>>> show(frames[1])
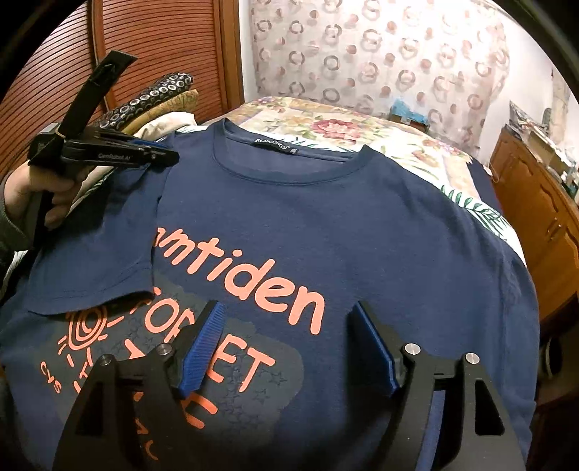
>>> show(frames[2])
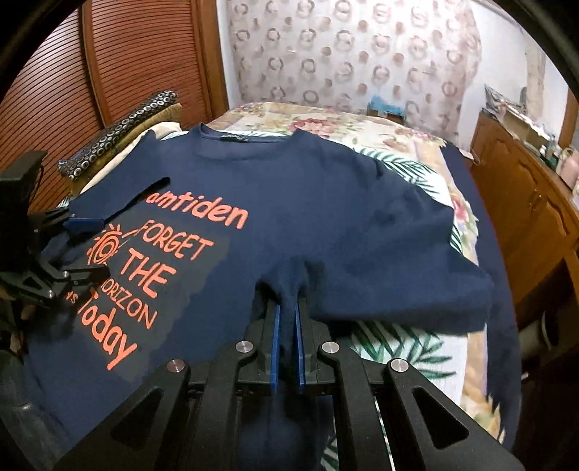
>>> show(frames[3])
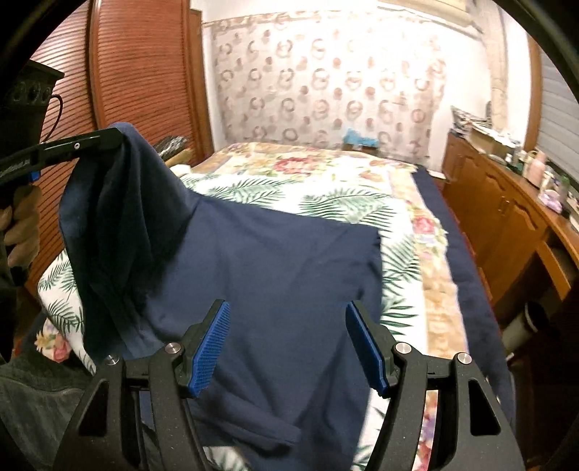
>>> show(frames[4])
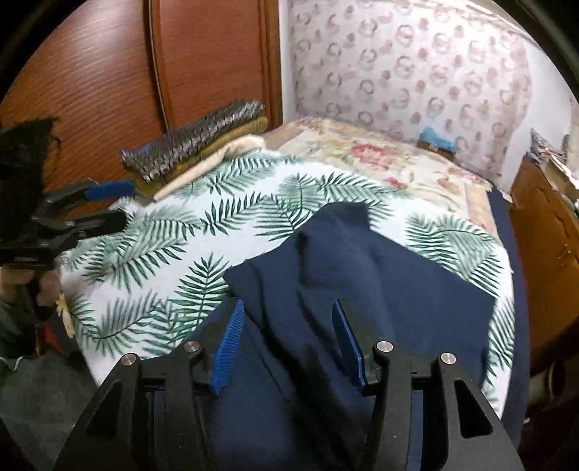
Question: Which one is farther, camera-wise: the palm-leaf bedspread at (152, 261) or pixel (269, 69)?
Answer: pixel (269, 69)

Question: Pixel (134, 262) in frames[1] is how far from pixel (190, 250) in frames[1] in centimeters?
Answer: 4.5

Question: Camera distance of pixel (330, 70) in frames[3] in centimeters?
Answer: 153.0

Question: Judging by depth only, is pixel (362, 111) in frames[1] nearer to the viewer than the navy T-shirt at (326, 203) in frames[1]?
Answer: No

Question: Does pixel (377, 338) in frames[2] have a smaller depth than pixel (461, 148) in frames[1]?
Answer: Yes

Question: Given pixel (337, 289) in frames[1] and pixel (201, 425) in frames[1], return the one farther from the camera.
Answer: pixel (337, 289) in frames[1]

